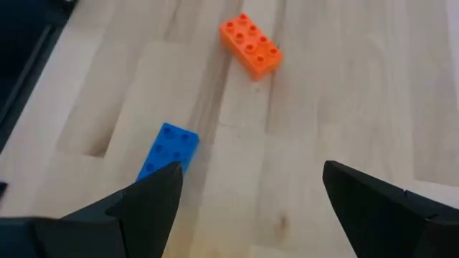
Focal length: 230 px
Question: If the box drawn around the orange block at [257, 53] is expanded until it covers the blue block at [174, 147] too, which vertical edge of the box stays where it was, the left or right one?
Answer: right

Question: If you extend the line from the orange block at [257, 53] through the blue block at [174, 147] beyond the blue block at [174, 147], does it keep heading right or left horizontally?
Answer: left

